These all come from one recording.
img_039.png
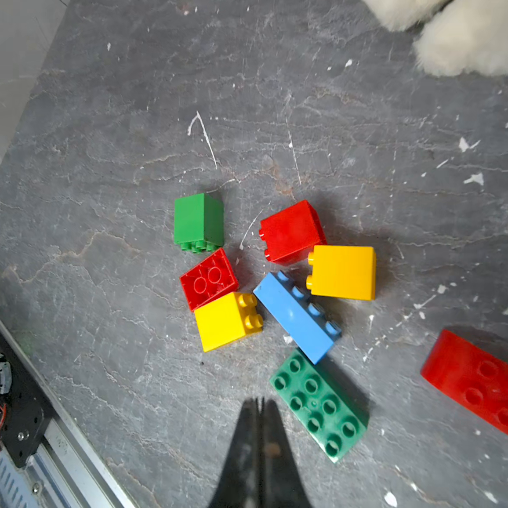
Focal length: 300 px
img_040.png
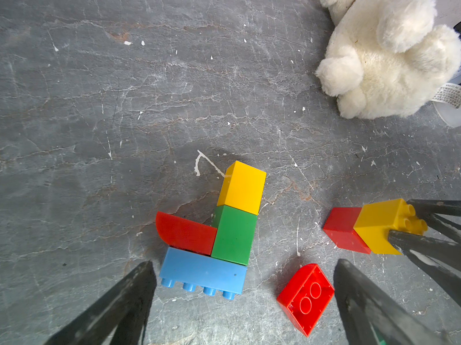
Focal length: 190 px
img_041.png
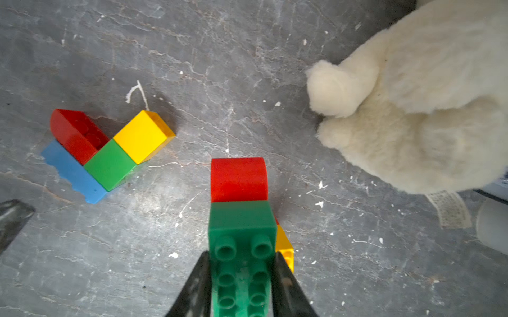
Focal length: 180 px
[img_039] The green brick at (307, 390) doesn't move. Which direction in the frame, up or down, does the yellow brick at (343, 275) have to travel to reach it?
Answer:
down
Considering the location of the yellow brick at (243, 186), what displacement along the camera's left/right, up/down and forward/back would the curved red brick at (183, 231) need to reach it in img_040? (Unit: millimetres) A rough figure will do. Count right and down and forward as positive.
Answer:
[45, -30, 25]
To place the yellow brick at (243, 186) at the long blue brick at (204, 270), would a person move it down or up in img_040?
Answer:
down
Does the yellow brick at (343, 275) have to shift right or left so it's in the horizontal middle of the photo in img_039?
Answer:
left
